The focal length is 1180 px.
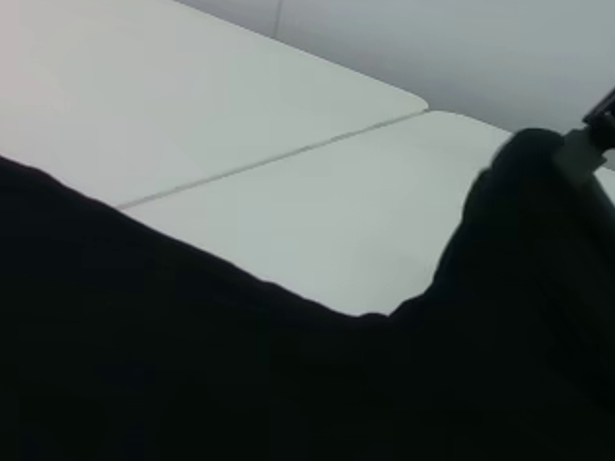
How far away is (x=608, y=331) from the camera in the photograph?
49.3cm

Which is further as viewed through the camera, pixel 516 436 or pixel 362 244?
pixel 362 244

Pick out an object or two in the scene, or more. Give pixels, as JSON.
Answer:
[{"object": "peak", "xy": [542, 181]}]

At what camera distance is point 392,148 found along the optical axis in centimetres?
80.8

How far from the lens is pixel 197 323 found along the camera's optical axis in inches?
19.66

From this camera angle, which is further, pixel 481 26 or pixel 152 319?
pixel 481 26

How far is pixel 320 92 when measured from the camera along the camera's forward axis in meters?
0.895

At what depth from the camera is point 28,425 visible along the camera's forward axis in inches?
15.96

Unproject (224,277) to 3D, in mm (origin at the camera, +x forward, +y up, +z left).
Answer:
(549, -22, 38)

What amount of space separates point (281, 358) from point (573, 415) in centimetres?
12.2

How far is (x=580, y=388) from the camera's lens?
495 millimetres

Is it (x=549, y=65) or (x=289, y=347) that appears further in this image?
(x=549, y=65)

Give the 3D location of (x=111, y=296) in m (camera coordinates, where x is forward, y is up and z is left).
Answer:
(0.506, -0.028, 0.082)

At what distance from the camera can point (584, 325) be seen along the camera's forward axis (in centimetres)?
49.6

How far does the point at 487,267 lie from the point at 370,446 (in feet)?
0.381

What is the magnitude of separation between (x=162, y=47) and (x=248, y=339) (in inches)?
17.45

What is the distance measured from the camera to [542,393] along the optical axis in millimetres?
493

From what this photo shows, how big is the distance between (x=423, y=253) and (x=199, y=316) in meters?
0.175
